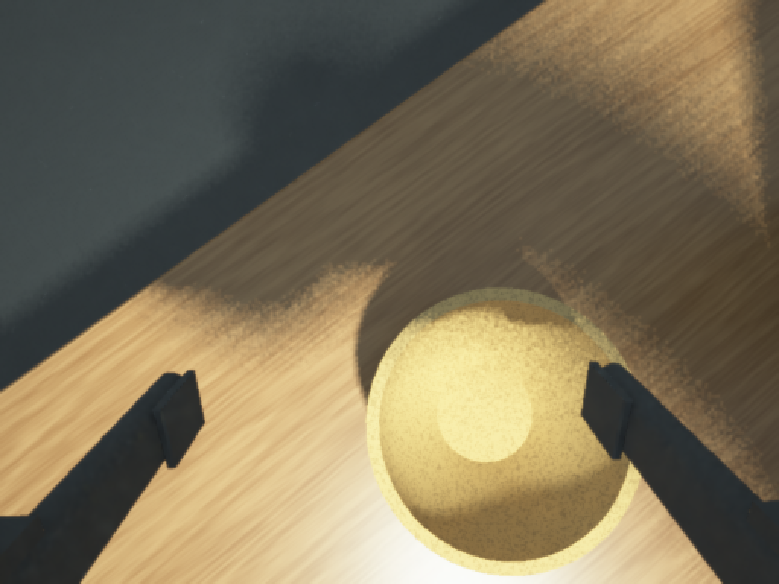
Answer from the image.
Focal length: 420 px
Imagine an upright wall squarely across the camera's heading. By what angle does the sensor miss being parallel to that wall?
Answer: About 81 deg
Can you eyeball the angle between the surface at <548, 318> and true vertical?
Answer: About 23 deg
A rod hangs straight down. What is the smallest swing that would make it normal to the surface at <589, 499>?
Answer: About 64 deg
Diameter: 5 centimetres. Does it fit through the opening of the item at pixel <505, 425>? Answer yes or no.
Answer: Yes
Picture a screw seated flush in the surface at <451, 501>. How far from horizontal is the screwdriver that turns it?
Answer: About 37 deg
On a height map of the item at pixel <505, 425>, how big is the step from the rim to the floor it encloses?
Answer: About 4 centimetres
